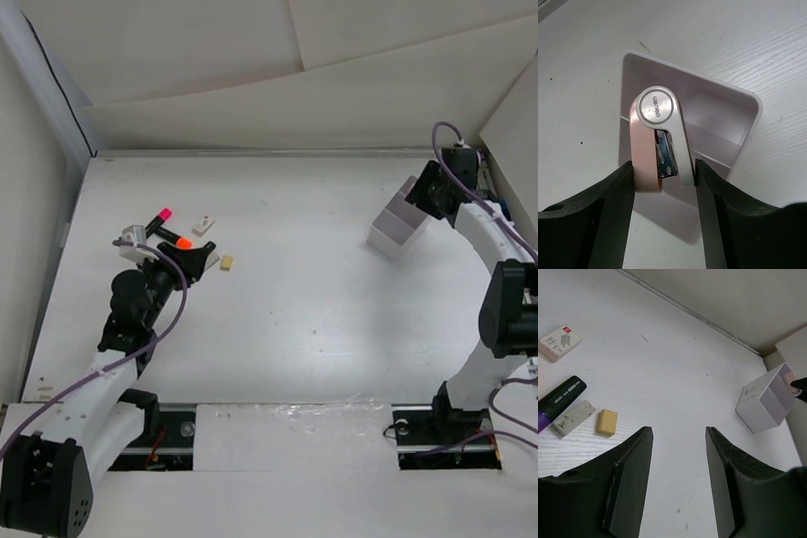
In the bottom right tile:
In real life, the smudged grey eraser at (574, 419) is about 5.5 cm long.
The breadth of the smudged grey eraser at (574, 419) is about 2.1 cm.
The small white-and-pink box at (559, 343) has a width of 3.3 cm.
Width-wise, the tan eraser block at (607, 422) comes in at 2.6 cm.
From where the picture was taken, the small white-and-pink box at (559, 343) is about 29.3 cm away.
